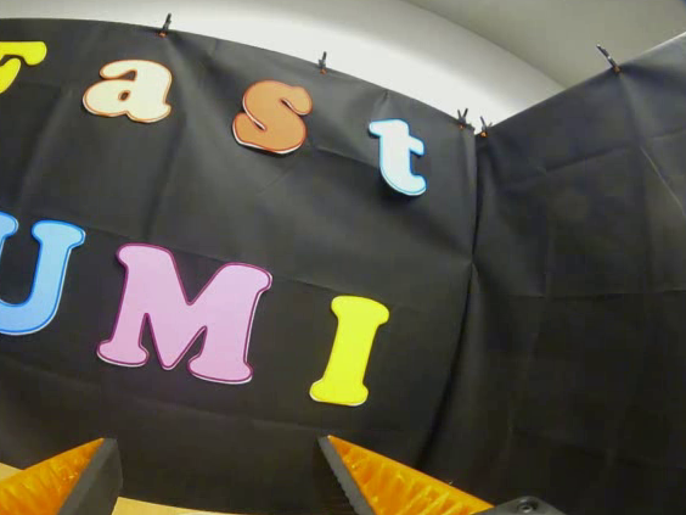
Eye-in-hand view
Kindly provide the distance between pixel (x=123, y=511) and pixel (x=46, y=99). Report lengths in cm. Reply in plain English.
Around 113.4 cm.
How far into the scene is pixel (x=392, y=129), counting from the camera, in cm? Reply in plain English.
113.2 cm, roughly.
What's the camera's distance to pixel (x=239, y=391), in cm? Reply in plain English.
78.5 cm from the camera.
What's the depth of pixel (x=417, y=437) in this frame, in cm? Reply in plain English.
It's roughly 93.4 cm from the lens.
Along the viewing direction, how far away is pixel (x=315, y=128), in cm? Reply in plain English.
Around 101.9 cm.
Depth-wise, pixel (x=68, y=410) or pixel (x=46, y=99): which comes first? Reply in plain English.
Pixel (x=68, y=410), by the look of it.
How far is pixel (x=123, y=511) from where the picture was taken, in cm? Reply in plain English.
Approximately 51.9 cm.
